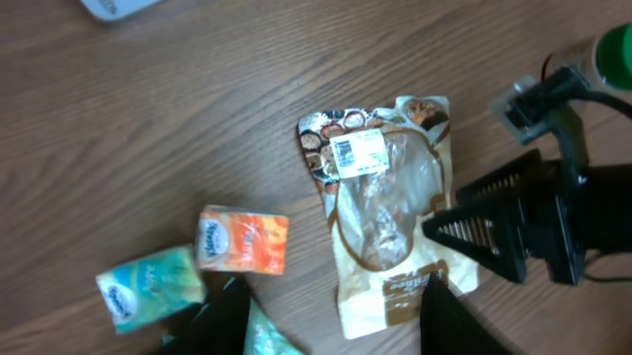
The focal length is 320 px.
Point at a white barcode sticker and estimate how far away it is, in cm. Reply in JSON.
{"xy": [360, 157], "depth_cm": 29.9}
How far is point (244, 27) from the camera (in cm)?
30.8
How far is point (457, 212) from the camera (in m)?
0.240
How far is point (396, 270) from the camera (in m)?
0.311
